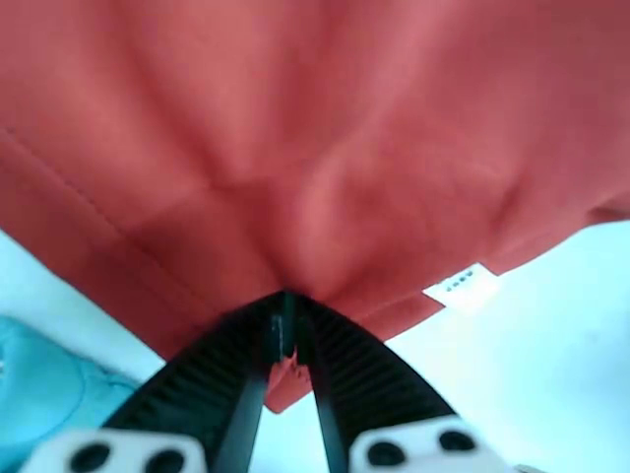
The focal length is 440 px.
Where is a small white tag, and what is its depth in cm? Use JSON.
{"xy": [460, 288], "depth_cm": 11.7}
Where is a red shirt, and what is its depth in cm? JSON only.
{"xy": [325, 148], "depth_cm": 10.9}
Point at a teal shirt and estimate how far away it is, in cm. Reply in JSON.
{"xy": [44, 389], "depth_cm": 11.3}
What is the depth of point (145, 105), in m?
0.101
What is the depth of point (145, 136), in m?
0.104
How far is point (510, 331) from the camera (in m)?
0.123
